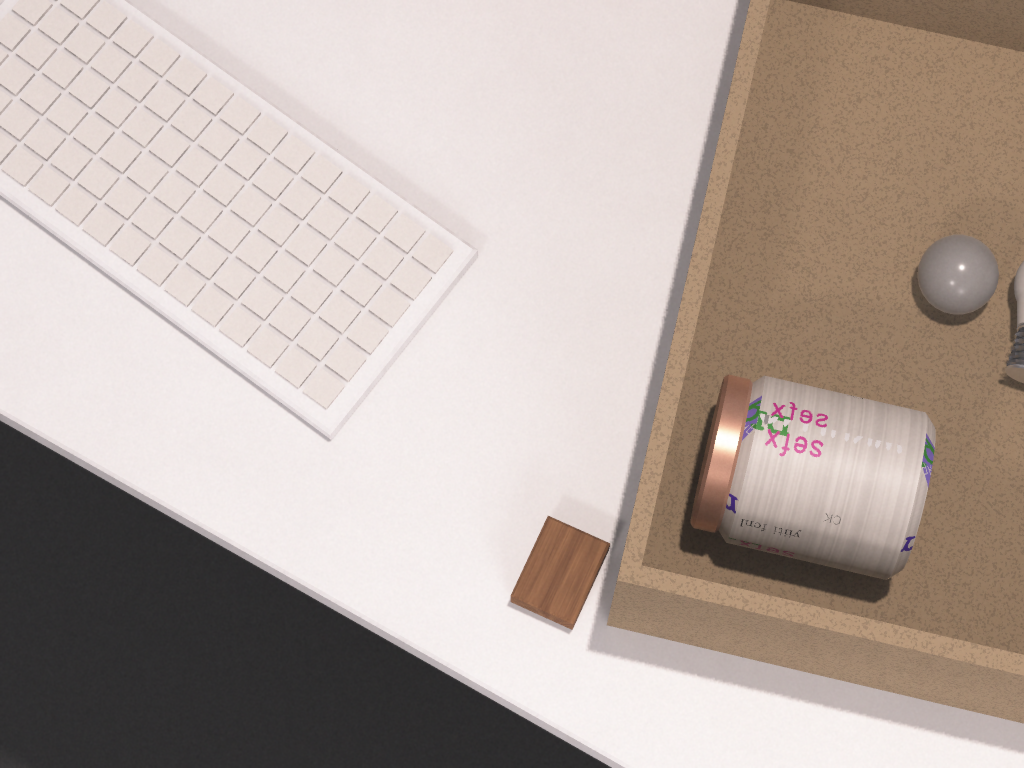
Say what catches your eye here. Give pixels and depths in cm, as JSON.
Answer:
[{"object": "ball", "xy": [958, 274], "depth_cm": 127.1}, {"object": "block", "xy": [560, 572], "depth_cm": 125.2}]

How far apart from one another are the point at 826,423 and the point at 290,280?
301 mm

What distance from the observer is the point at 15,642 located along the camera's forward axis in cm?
219.6

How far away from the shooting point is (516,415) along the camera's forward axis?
1.29m

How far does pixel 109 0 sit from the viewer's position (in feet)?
4.41

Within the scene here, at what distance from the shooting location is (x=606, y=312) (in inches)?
51.61

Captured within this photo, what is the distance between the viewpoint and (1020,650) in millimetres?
1258

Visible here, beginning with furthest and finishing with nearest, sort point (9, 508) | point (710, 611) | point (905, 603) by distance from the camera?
point (9, 508)
point (905, 603)
point (710, 611)

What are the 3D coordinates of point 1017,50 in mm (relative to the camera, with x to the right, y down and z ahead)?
(283, -187, 1351)

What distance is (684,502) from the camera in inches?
50.35

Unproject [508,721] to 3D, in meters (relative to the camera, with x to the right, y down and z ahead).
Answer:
(-0.003, 0.305, 2.178)

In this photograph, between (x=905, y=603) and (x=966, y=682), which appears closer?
(x=966, y=682)

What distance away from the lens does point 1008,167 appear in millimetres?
1332

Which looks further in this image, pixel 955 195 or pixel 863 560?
pixel 955 195

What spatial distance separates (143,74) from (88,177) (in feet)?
0.22

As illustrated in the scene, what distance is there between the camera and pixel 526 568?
125.2 cm

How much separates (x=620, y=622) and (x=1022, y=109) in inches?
14.57

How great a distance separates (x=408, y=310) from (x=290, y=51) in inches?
6.76
